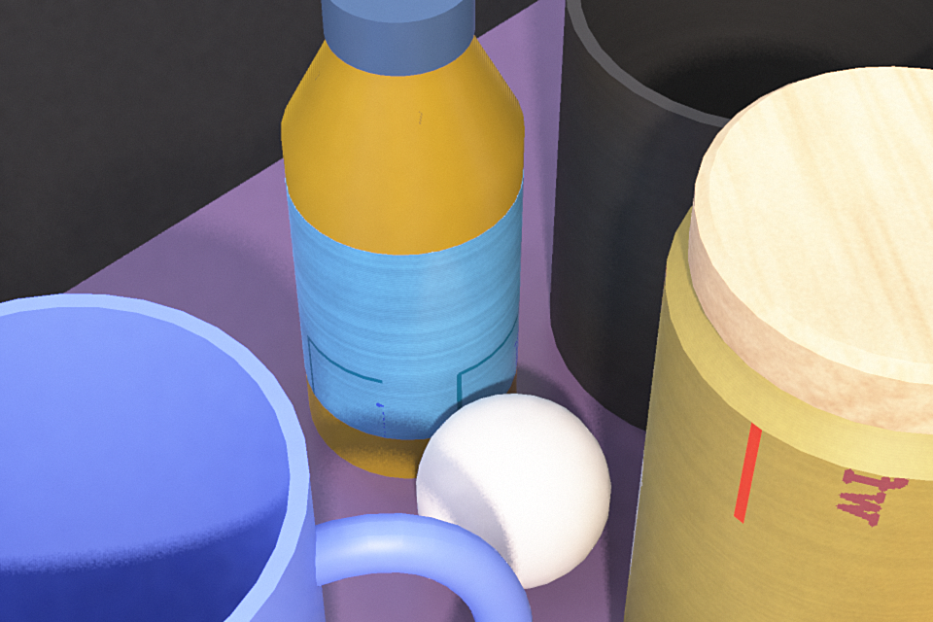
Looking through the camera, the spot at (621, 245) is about 392 mm away.
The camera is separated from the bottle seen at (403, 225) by 357 mm.
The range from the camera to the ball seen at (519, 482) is 370 mm.
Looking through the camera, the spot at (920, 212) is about 268 mm away.
